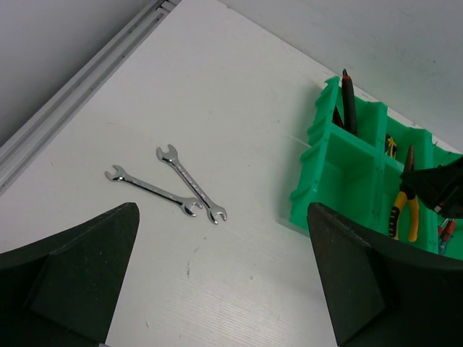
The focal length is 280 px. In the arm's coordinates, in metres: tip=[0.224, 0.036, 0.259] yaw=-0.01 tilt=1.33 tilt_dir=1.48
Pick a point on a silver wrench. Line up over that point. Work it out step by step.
Silver wrench: pixel (169, 157)
Where the gripper would land: (164, 269)
Error right in the image ≈ -0.008 m
Error up in the image ≈ 0.171 m
Image right, in the arm's axes = (cos(yaw), sin(yaw)) = (cos(-0.01), sin(-0.01)) = (1.000, -0.010)
Image up, in the arm's axes = (-sin(yaw), cos(yaw)) = (0.010, 1.000)
Move = error right × image right + error up × image up = -0.008 × (1.000, -0.010) + 0.171 × (0.010, 1.000) = (-0.006, 0.171) m
New position = tip + move = (0.224, 0.036) + (-0.006, 0.171) = (0.218, 0.207) m
Distance to move = √((-0.006)² + 0.171²) = 0.171 m
Lined up already (within 0.02 m)? 0.171 ≥ 0.02, so no
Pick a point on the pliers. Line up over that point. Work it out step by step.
Pliers: pixel (406, 194)
Where the gripper would land: (164, 269)
Error right in the image ≈ 0.367 m
Error up in the image ≈ 0.119 m
Image right, in the arm's axes = (cos(yaw), sin(yaw)) = (cos(-0.01), sin(-0.01)) = (1.000, -0.010)
Image up, in the arm's axes = (-sin(yaw), cos(yaw)) = (0.010, 1.000)
Move = error right × image right + error up × image up = 0.367 × (1.000, -0.010) + 0.119 × (0.010, 1.000) = (0.368, 0.115) m
New position = tip + move = (0.224, 0.036) + (0.368, 0.115) = (0.592, 0.151) m
Distance to move = √(0.368² + 0.115²) = 0.386 m
Lined up already (within 0.02 m)? 0.386 ≥ 0.02, so no
